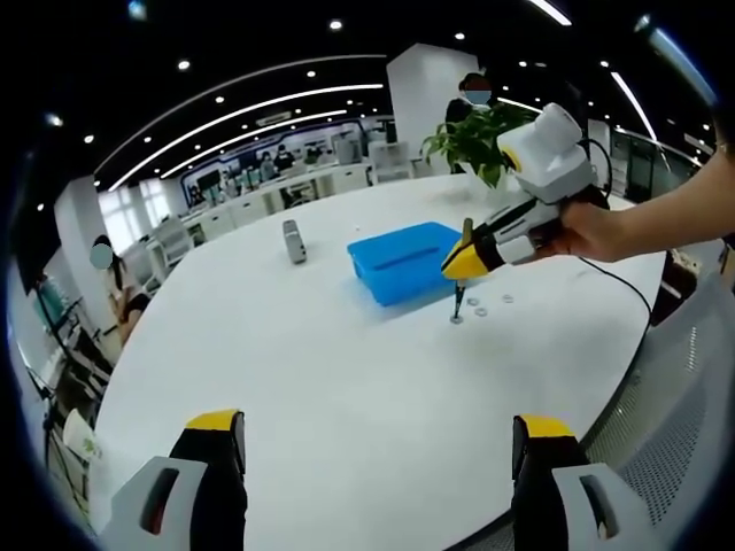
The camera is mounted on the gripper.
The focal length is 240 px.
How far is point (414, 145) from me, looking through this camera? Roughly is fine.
around 297 cm
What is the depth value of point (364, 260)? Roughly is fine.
around 39 cm
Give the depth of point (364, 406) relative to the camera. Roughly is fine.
around 21 cm
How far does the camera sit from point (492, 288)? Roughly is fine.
around 32 cm
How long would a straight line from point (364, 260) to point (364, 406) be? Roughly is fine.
around 24 cm
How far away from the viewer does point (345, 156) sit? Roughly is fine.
around 294 cm
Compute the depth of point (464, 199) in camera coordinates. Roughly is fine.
around 72 cm
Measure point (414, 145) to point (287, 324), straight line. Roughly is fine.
around 351 cm
